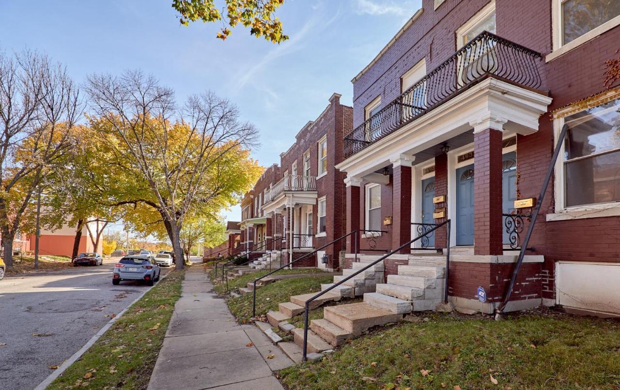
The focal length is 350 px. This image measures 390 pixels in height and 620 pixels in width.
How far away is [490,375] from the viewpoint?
347 centimetres

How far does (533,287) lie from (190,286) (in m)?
12.5

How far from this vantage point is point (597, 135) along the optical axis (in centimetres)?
571

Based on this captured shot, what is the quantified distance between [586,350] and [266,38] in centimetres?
604

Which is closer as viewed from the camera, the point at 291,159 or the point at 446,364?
the point at 446,364

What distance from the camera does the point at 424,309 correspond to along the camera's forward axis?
19.4 ft

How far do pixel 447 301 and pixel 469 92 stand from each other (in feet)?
11.9

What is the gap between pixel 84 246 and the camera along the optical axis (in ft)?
170

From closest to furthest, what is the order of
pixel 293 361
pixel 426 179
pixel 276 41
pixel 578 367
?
pixel 578 367 < pixel 293 361 < pixel 276 41 < pixel 426 179

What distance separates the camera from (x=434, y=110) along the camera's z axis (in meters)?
6.96

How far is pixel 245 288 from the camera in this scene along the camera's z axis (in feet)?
38.6

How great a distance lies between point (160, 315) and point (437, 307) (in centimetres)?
614

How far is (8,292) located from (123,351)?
9.56m

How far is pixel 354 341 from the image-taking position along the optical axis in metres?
5.01

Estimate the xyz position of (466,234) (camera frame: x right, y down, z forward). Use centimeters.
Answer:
(368, 94, 827)

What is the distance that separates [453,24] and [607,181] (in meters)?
5.62

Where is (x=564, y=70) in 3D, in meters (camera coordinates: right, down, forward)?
(4.49, -2.21, 6.21)

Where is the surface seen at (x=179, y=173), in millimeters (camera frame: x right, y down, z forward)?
(-9400, -1517, 25266)

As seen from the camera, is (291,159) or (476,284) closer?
(476,284)

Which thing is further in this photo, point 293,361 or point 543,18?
point 543,18

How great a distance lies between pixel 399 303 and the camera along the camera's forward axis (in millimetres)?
5676

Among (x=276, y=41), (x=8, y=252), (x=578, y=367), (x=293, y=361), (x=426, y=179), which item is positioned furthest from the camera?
(x=8, y=252)

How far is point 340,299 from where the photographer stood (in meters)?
7.30
